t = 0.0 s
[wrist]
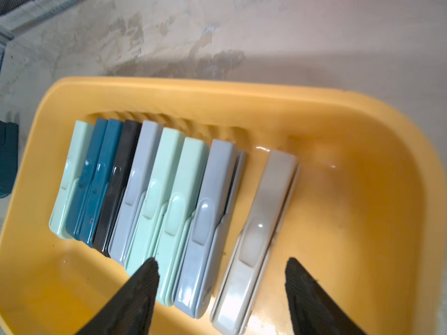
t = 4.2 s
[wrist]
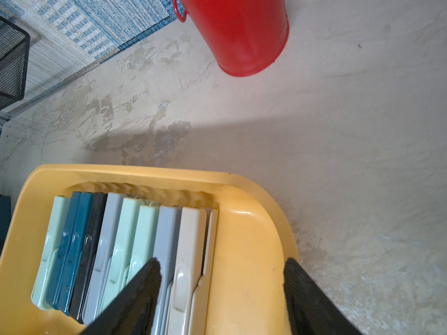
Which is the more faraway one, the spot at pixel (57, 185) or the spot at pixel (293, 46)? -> the spot at pixel (57, 185)
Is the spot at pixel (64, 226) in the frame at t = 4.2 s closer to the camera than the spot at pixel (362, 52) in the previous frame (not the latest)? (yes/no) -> no
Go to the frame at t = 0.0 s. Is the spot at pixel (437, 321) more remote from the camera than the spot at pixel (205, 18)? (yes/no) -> no
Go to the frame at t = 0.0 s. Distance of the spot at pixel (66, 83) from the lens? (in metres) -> approximately 0.20 m
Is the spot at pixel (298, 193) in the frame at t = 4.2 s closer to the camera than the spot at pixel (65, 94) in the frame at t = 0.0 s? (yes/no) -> yes
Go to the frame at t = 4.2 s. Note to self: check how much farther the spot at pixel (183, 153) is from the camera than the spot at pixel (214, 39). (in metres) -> approximately 0.05 m
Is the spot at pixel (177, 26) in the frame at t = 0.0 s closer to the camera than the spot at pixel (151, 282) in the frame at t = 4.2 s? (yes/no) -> no
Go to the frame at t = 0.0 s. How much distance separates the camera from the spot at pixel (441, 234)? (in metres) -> approximately 0.08 m
